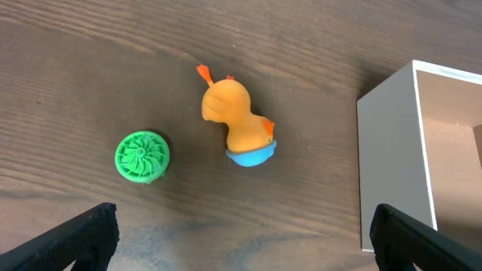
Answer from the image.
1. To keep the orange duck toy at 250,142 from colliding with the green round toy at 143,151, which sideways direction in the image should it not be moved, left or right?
Left
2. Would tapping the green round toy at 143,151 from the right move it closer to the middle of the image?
No
